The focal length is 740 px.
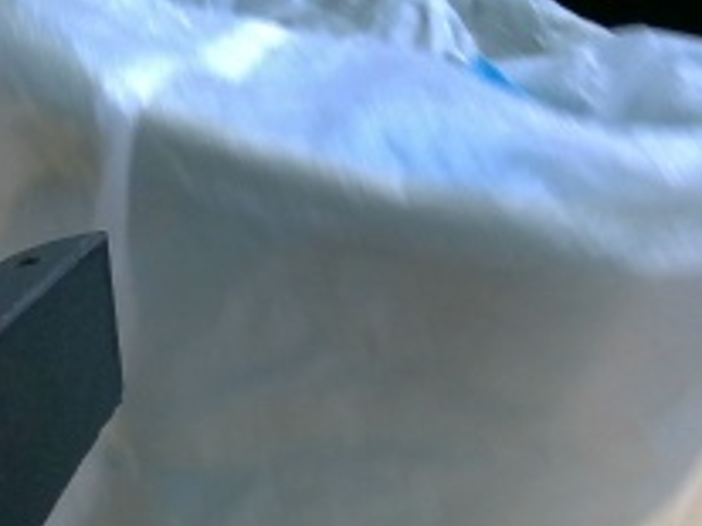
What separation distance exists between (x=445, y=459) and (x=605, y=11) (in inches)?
53.67

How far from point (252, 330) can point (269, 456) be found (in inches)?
1.39

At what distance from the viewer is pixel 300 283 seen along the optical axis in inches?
5.59

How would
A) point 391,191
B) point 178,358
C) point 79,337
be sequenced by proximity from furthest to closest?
point 178,358, point 391,191, point 79,337

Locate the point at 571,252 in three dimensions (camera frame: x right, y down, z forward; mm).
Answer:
(40, -2, 133)

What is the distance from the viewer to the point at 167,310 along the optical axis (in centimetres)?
14.5

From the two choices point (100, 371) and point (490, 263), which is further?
point (490, 263)

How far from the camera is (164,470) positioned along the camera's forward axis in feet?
0.546

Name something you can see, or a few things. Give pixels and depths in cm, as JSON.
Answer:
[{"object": "bagged bin", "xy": [337, 317], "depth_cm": 14.8}]

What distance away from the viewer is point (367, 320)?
0.149 meters

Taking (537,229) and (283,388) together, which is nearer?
(537,229)

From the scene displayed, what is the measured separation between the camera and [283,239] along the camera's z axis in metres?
0.135

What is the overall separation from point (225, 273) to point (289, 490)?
6.0 cm

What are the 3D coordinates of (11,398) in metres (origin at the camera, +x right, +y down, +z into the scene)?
(-0.032, 0.013, 0.073)

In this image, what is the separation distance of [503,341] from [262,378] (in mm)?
51

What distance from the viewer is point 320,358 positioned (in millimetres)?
155

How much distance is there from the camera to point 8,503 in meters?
0.073

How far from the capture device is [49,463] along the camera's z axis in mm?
82
